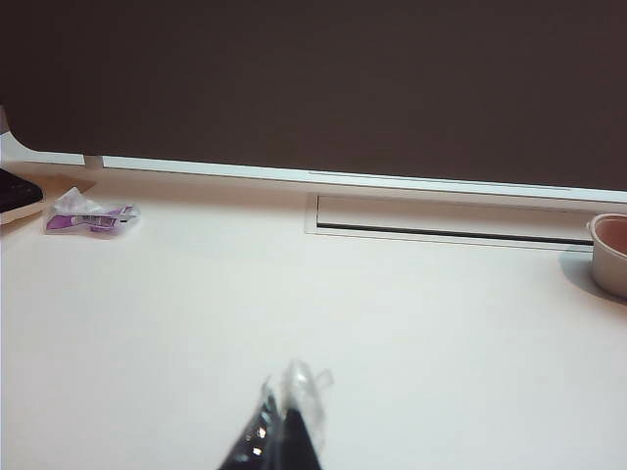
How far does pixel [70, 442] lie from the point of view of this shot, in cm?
26.0 centimetres.
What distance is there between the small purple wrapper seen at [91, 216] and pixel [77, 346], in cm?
19.4 centimetres.
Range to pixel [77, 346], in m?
0.329 metres.
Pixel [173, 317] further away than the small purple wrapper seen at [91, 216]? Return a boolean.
False
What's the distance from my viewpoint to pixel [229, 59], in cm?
54.3 centimetres.
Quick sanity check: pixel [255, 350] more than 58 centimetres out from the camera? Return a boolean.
False
